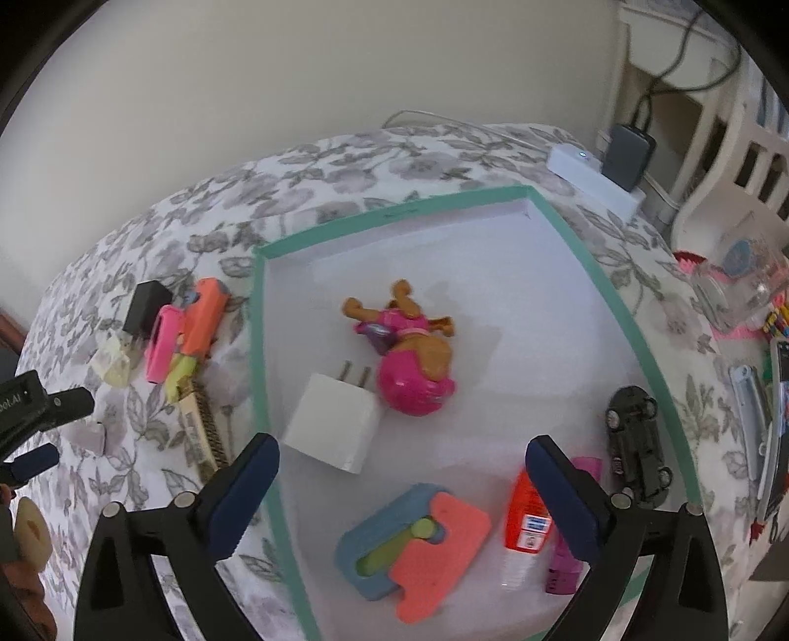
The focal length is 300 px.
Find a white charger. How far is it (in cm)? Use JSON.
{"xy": [333, 426], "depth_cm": 14.2}
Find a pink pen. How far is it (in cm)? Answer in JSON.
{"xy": [565, 568], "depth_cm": 11.0}
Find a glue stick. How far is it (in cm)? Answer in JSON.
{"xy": [530, 524], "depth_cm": 11.6}
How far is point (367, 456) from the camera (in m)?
0.159
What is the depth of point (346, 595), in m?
0.123
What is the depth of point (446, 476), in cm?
15.0
